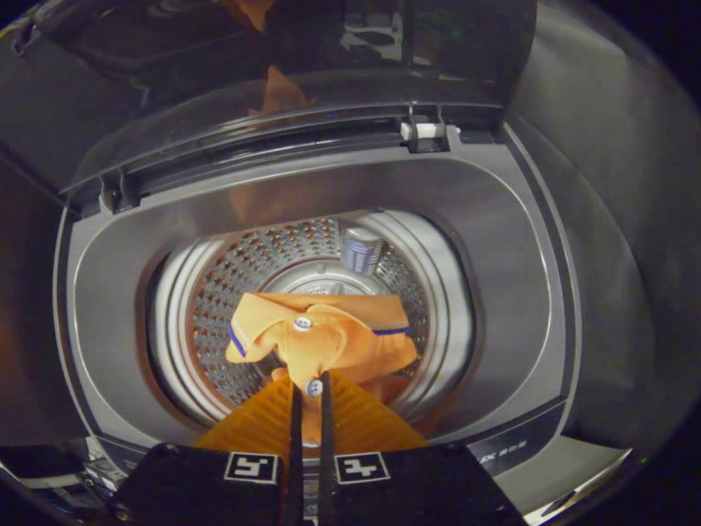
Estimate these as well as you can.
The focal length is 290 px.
- How far does the surface at 335,104 lie from the point of view of this shot?
[a] 284 mm [b] 74 mm [c] 145 mm
- c
- At what distance from the camera does the surface at 244,138 appear?
[a] 87 mm [b] 152 mm
- b
- Checking: how far is the surface at 298,161 from my camera right now?
[a] 92 mm [b] 52 mm [c] 160 mm [d] 30 mm
- c
- From this vantage point, how far off is the surface at 384,175?
[a] 495 mm [b] 840 mm [c] 291 mm [d] 172 mm
- d
- Of the two, the surface at 117,303 and the surface at 279,396, which is closest to the camera?
[a] the surface at 117,303 [b] the surface at 279,396
- b
- Let me know the depth of the surface at 208,137.
[a] 38 mm [b] 145 mm [c] 74 mm
- b
